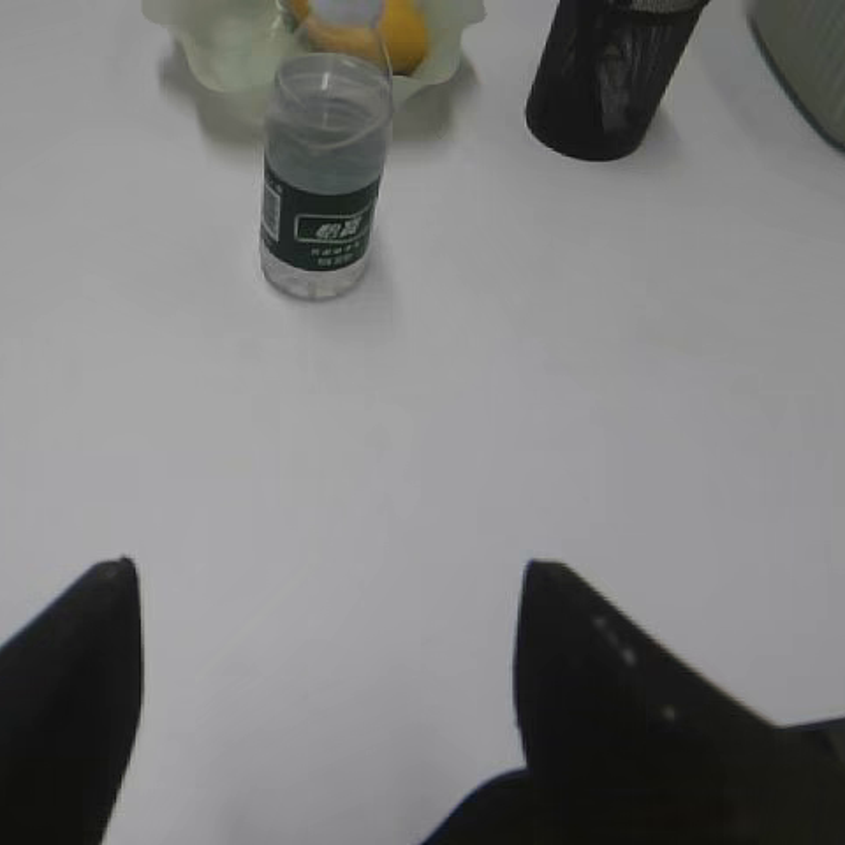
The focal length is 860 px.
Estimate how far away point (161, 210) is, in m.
0.493
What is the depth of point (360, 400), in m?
0.427
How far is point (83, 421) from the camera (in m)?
0.408
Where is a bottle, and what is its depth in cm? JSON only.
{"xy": [330, 113], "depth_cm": 37.5}
